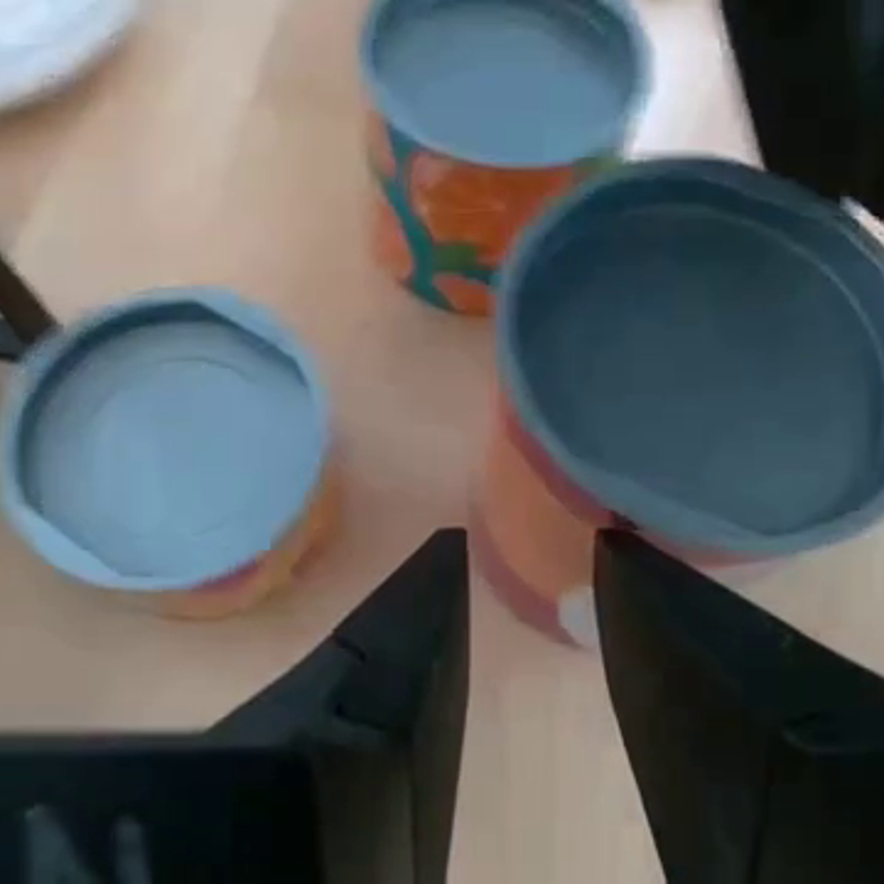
To line the hand up with the can at 502,77, how far left or right, and how far up or down? Roughly is fine. Answer in a sentence.
For a straight-on approach to the can at 502,77, shift the end effector 0in left and 3in up.

Tell me how far into the scene the can at 502,77 sits, measured from the camera. Roughly is fine. Answer in a sentence.
The distance from the camera to the can at 502,77 is 7in.

